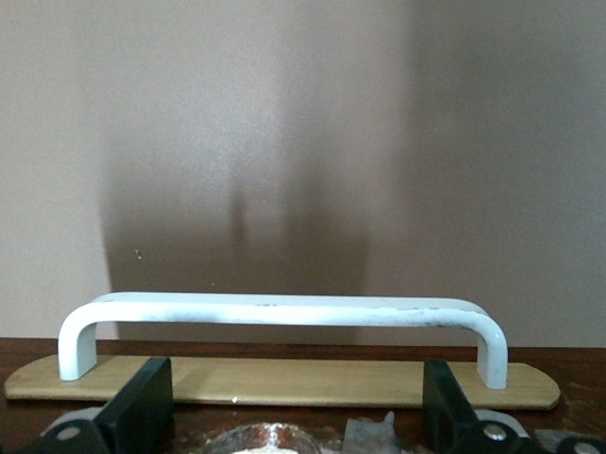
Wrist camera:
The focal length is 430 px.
I want to know how far the white bar handle at pixel (x=283, y=312) is from the camera. Give it in cm. A rough figure will do.
Answer: 16
